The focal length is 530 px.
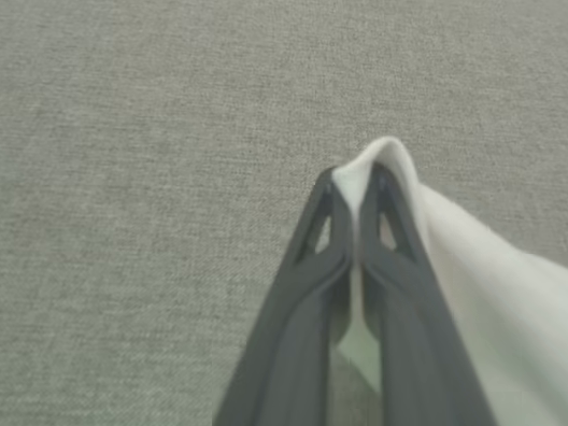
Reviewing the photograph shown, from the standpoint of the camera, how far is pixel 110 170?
0.598ft

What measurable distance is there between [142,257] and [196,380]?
1.58 inches

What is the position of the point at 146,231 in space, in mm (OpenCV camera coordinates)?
(-40, 5, 168)

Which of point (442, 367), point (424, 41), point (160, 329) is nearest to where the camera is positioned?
point (442, 367)

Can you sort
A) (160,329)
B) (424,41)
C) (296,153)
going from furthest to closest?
(424,41) > (296,153) > (160,329)

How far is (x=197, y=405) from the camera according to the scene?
0.454 ft

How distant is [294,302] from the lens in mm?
74

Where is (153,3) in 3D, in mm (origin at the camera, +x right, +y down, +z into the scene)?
(-62, -99, 252)

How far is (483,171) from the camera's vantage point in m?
0.185

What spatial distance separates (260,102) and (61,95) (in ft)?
0.235

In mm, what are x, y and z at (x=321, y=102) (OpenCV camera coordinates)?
(14, -44, 205)

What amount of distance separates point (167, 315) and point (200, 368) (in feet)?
0.058

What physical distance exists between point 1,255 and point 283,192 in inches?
3.18

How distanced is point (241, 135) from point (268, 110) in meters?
0.017

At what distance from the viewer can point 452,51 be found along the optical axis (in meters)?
0.237

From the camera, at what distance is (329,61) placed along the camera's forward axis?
0.225 meters

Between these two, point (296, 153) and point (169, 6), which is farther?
point (169, 6)

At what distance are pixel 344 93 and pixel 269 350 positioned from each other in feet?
0.523

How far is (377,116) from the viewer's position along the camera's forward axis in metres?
0.201

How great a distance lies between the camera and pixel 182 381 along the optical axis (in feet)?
0.465

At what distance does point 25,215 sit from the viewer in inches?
6.72

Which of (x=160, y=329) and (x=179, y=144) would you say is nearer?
(x=160, y=329)

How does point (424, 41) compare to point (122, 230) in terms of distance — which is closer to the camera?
point (122, 230)
